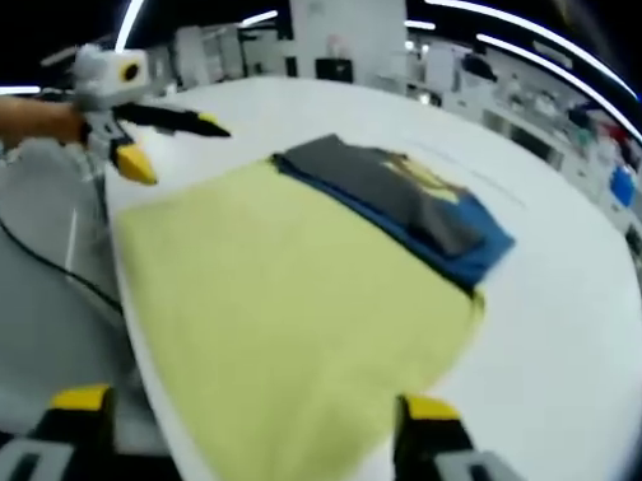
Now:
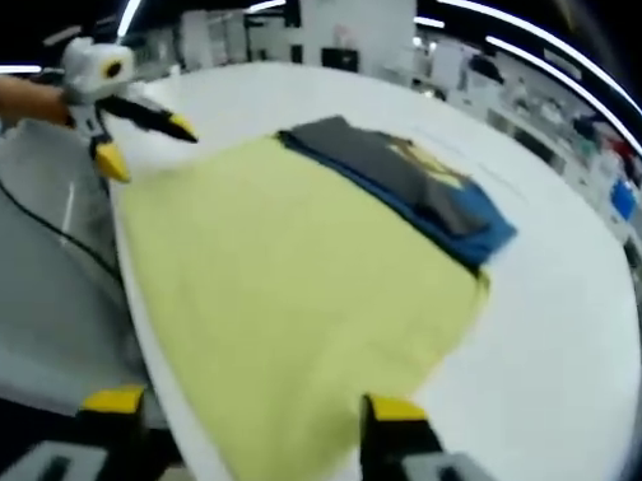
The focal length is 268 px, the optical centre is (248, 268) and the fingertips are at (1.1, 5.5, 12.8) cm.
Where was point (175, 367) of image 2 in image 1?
[172, 392]
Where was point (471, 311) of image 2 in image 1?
[466, 332]
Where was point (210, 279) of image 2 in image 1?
[206, 310]
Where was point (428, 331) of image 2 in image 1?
[421, 355]
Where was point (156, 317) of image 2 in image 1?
[154, 345]
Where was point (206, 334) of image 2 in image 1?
[202, 362]
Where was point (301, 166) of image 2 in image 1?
[294, 190]
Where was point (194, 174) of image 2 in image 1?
[190, 203]
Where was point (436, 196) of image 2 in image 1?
[430, 214]
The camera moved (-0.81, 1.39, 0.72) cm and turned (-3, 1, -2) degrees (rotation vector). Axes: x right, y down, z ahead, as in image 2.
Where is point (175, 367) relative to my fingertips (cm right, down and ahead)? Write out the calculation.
In image 1: (172, 392)
Lens distortion: too large to triangulate
Estimated depth ≈ 15.1 cm
Right of the camera ≈ -4.5 cm
Down from the camera ≈ 6.0 cm
Offset = (right, down, depth) - fingertips = (-4.5, 6.0, 15.1) - (1.1, 5.5, 12.8) = (-5.6, 0.5, 2.3) cm
Would closing now pinch that exact spot? no
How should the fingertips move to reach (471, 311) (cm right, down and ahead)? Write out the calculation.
In image 1: (466, 332)
Lens distortion: too large to triangulate
Estimated depth ≈ 15.1 cm
Right of the camera ≈ 17.1 cm
Down from the camera ≈ 3.3 cm
Offset = (right, down, depth) - fingertips = (17.1, 3.3, 15.1) - (1.1, 5.5, 12.8) = (16.0, -2.2, 2.3) cm
Would closing now pinch that exact spot? no
